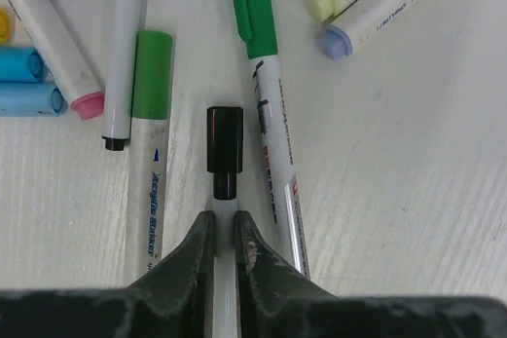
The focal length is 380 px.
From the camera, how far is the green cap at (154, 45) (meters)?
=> The camera is 0.130 m from the green cap at (154, 45).
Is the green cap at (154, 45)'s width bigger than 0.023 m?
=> no
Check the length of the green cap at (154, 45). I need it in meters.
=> Around 0.029 m, longest side.
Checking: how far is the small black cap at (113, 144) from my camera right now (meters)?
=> Close to 0.137 m.
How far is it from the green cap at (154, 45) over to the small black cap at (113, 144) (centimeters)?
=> Around 3.8 cm, point to point.
